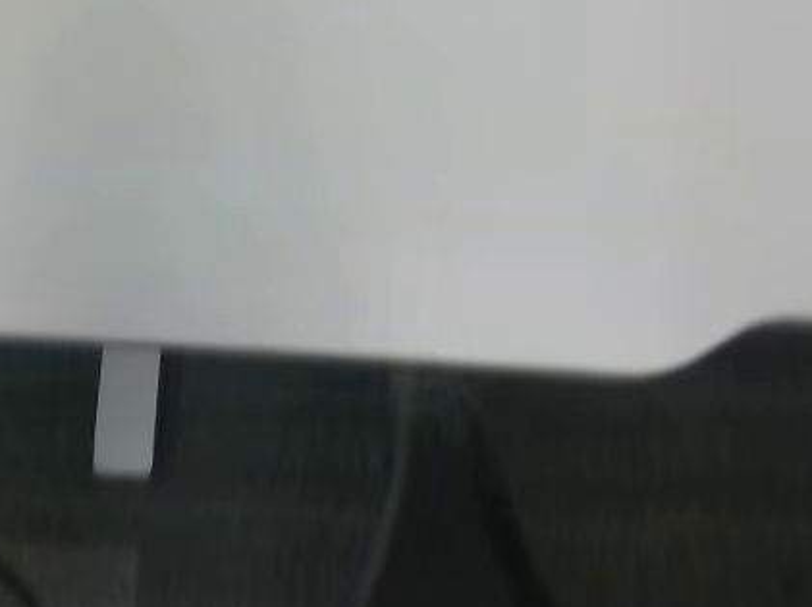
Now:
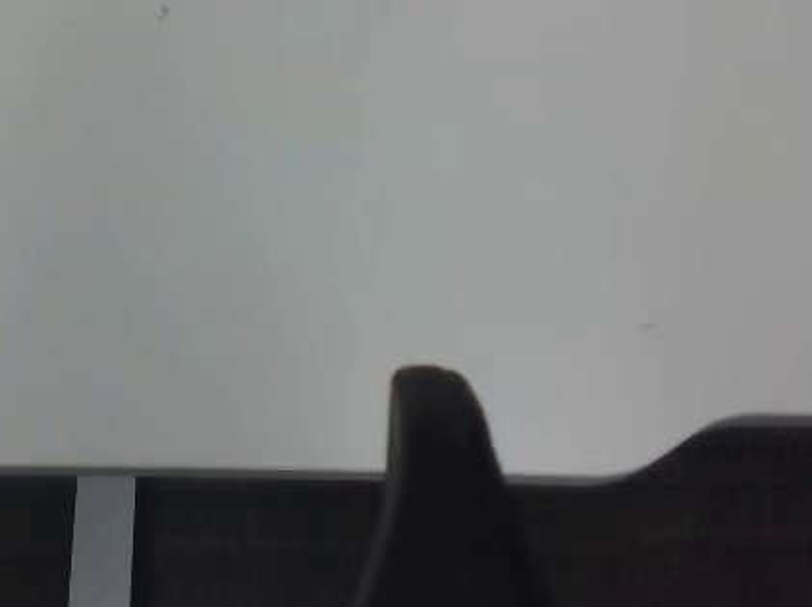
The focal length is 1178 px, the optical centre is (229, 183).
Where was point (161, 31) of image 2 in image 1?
out of view
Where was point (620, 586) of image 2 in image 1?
[630, 449]
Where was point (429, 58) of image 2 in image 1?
out of view
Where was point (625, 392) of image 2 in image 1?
[666, 289]
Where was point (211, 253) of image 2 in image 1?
[248, 129]
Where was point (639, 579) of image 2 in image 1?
[650, 443]
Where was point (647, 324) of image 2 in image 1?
[694, 221]
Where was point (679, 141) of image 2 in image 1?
[746, 29]
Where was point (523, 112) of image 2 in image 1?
out of view
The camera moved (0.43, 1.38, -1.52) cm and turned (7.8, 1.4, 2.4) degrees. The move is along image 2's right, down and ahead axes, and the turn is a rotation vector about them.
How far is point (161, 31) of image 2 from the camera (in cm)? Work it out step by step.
Same point in image 1: out of view, so can't triangulate
Depth ≈ 55.7 cm
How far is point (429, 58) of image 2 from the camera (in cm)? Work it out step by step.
Same point in image 1: out of view, so can't triangulate
Depth ≈ 54.9 cm
